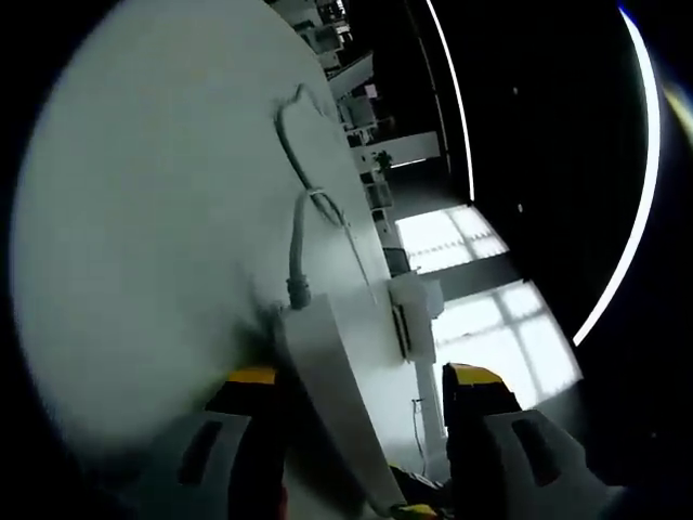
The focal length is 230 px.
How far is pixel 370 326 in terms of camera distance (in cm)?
42.1

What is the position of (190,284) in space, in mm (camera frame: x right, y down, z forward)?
(-70, 10, 72)

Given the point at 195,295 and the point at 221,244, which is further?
the point at 221,244

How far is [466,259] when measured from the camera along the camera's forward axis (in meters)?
3.389

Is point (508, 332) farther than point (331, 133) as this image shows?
Yes

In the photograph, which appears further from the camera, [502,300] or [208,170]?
[502,300]

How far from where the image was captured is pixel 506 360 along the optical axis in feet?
6.707

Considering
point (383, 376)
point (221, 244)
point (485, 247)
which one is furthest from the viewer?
point (485, 247)

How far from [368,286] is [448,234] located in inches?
151.37

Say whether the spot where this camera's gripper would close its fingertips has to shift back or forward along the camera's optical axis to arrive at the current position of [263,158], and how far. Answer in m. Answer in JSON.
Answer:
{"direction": "forward", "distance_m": 0.031}

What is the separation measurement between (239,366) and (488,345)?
2.860 meters

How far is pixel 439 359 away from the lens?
2391 millimetres

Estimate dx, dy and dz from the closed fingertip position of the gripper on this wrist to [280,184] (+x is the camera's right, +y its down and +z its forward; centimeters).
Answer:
(-6.7, -11.5, 5.5)

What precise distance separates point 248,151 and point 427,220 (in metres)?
4.615

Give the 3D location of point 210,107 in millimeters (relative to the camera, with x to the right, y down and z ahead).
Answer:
(-91, -92, 90)

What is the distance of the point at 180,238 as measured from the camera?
0.232ft

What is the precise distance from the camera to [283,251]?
0.162 meters

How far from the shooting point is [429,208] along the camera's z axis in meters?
4.773

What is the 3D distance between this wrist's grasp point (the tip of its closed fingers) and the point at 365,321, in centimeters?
26.4

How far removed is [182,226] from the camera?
0.238 feet

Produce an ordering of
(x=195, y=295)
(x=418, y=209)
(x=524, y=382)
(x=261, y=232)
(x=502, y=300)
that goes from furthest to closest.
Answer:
1. (x=418, y=209)
2. (x=502, y=300)
3. (x=524, y=382)
4. (x=261, y=232)
5. (x=195, y=295)

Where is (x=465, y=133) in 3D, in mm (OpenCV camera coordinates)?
(1802, -2208, 3233)

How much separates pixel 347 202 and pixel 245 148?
0.356 metres

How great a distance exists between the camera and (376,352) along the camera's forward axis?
0.409m

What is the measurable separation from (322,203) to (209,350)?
233 mm

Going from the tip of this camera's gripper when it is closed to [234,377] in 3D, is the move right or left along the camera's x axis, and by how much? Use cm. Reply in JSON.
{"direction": "left", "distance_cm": 5.3}

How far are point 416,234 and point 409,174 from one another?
2421 mm
